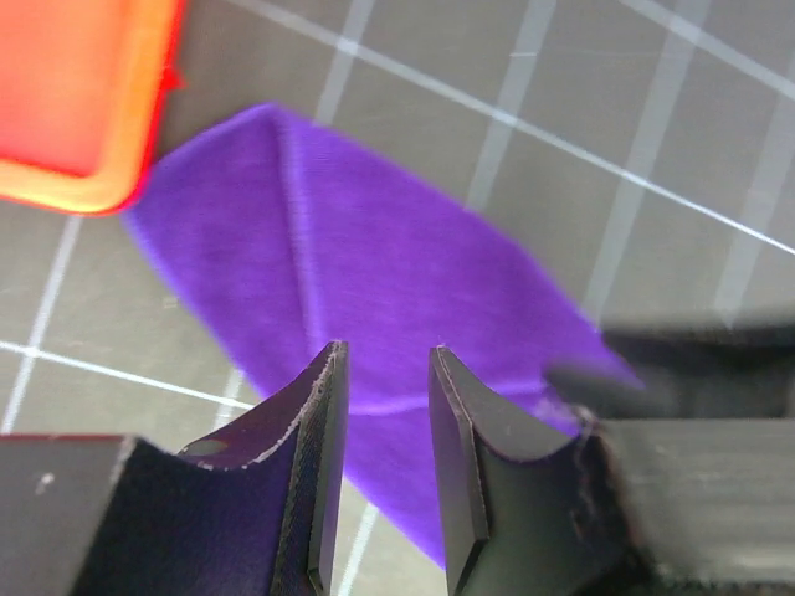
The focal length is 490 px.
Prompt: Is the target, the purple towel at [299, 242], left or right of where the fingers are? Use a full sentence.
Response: Relative to the gripper, the purple towel is on the left.

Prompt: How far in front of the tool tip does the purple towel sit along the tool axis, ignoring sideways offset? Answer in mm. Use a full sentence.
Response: The axial distance from the jaws to the purple towel is 124 millimeters.

